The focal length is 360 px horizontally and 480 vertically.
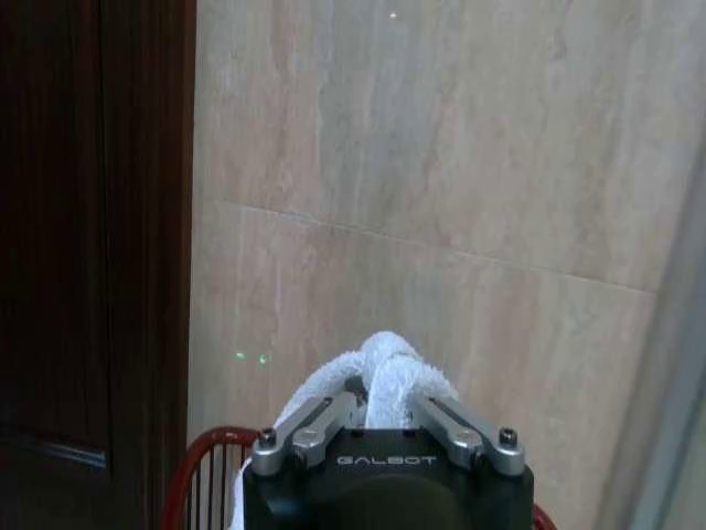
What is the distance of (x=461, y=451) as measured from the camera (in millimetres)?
125

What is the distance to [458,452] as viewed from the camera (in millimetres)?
126

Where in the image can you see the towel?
[378,370]

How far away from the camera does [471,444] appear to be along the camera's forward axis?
127 mm

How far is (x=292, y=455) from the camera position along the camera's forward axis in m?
0.13

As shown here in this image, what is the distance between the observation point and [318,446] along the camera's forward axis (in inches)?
4.90
